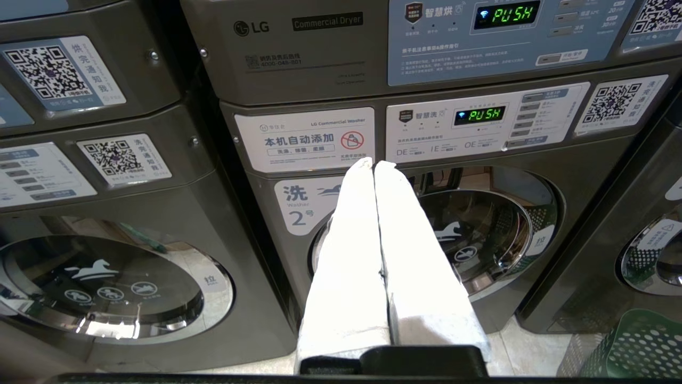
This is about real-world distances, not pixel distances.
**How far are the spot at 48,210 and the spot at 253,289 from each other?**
42.9 centimetres.

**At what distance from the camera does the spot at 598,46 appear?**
42.8 centimetres.

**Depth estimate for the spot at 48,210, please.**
55.3 centimetres.

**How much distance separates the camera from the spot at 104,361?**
106.3 centimetres.

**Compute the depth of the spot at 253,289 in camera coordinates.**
83.4 centimetres.

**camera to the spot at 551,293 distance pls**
98.5 centimetres.

